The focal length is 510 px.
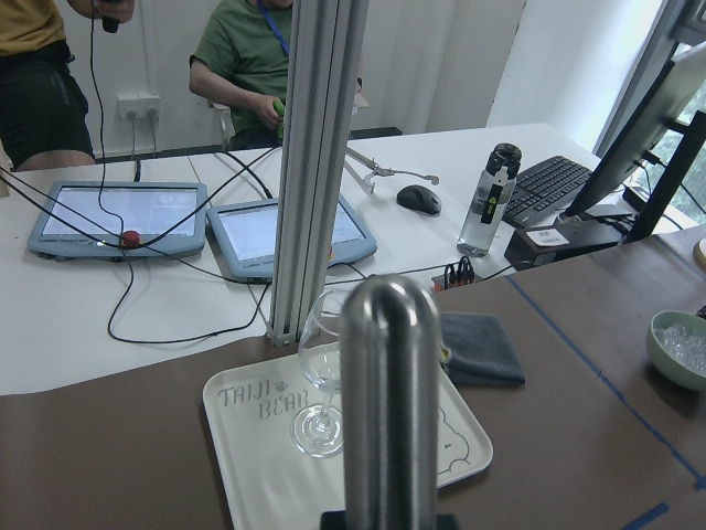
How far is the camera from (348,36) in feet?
1.531

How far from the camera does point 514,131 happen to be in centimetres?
145.2

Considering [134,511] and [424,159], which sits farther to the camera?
[424,159]

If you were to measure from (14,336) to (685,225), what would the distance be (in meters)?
1.258

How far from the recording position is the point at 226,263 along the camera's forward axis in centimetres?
92.8

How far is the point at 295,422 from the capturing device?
0.595 metres

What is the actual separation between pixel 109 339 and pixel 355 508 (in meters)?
0.771

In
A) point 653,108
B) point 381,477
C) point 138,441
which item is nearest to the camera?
point 381,477

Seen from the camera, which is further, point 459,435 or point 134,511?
point 459,435

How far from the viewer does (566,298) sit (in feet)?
2.673

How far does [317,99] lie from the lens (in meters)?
0.497

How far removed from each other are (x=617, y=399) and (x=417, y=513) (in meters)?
0.684

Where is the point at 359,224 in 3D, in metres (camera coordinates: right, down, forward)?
(0.011, -0.085, 1.012)

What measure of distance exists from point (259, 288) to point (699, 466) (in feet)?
2.224

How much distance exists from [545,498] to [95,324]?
676 millimetres

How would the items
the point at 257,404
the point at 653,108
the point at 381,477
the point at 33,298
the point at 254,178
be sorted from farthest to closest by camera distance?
the point at 254,178 → the point at 653,108 → the point at 33,298 → the point at 257,404 → the point at 381,477

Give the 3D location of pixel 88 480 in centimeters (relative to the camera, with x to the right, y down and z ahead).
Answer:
(-26.8, 21.6, 51.8)

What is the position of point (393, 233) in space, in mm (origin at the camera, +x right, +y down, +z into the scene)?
(81, -70, 1043)

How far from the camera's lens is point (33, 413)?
1.847 feet

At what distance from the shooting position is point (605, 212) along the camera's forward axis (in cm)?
106.3

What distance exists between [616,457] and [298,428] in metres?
0.382

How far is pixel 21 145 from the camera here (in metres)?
1.149

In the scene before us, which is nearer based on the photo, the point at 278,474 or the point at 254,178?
the point at 278,474
